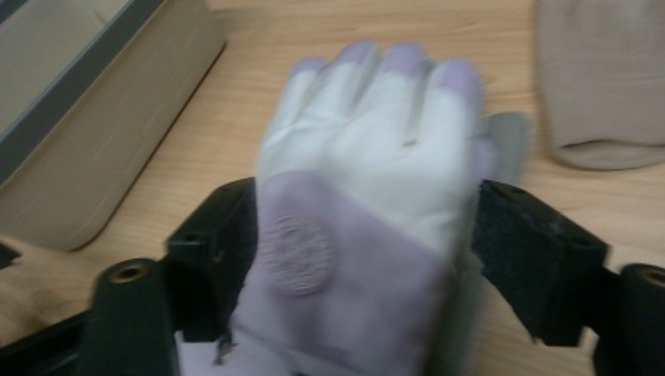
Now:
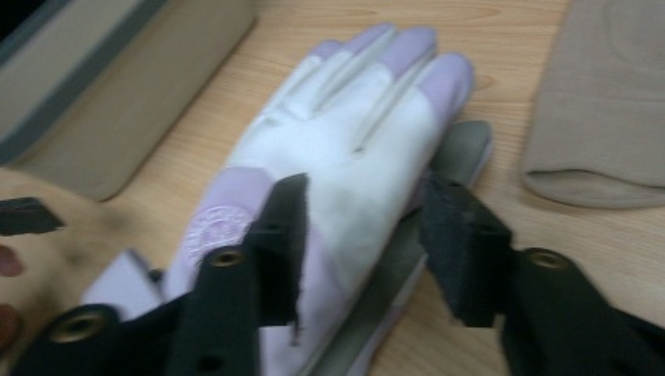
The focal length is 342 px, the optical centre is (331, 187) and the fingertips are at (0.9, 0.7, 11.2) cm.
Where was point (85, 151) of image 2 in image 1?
[61, 189]
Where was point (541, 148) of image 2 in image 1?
[563, 126]
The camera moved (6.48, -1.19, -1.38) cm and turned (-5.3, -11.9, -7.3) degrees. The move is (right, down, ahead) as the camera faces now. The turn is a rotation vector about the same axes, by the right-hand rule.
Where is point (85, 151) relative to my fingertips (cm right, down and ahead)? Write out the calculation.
In image 1: (61, 189)
Lens distortion: small
Without the rotation = (61, 189) rotated by (5.3, 11.9, 7.3) degrees = (163, 133)
Shift in x = 163 - 85 = 78 px
Pixels from centre = 163 - 331 = -168 px
Depth = (focal length * move right - pixels from centre * move ahead) / shift = (342 * 6.48 - (-168) * (-1.38)) / 78 = (2216.16 - 231.84) / 78 = 1984.32 / 78 = 25.4 cm
Right of the camera: about -18.5 cm
Down from the camera: about -2.7 cm
Offset = (right, down, depth) - fingertips = (-18.5, -2.7, 25.4) - (0.9, 0.7, 11.2) = (-19.4, -3.4, 14.2) cm
Between the fingers? no
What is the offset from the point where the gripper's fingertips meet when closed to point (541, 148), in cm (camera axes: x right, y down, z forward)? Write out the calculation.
In image 1: (563, 126)
Lens distortion: small
Without the rotation = (563, 126) rotated by (5.3, 11.9, 7.3) degrees = (702, 119)
Shift in x = 702 - 541 = 161 px
Pixels from centre = 702 - 331 = 371 px
Depth = (focal length * move right - pixels from centre * move ahead) / shift = (342 * 6.48 - 371 * (-1.38)) / 161 = (2216.16 - (-511.98)) / 161 = 2728.14 / 161 = 16.9 cm
Right of the camera = (x - centre x) * depth / focal length = (541 - 331) * 16.9 / 342 = 10.4 cm
Down from the camera = (y - centre y) * depth / focal length = (148 - 187) * 16.9 / 342 = -1.9 cm
Offset = (right, down, depth) - fingertips = (10.4, -1.9, 16.9) - (0.9, 0.7, 11.2) = (9.5, -2.6, 5.7) cm
Between the fingers? no
